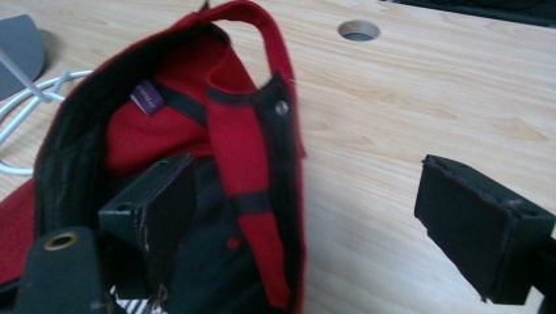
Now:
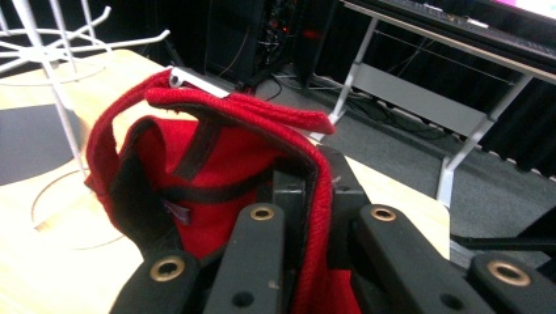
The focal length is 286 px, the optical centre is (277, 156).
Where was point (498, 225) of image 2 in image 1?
out of view
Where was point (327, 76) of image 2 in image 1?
out of view
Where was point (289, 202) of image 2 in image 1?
on the gripper
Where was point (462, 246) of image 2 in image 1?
out of view
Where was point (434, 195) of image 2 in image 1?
hidden
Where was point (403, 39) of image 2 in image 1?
out of view
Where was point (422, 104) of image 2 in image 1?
out of view
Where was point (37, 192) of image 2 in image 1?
out of view
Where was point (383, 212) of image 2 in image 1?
on the gripper
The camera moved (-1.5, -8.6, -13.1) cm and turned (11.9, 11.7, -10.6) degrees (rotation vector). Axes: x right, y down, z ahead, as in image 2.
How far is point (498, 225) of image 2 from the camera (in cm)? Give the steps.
In image 1: out of view, so can't triangulate
Depth by eye ≈ 144.9 cm
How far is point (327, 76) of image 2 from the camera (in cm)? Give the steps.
In image 1: out of view, so can't triangulate
Depth by eye ≈ 227.8 cm
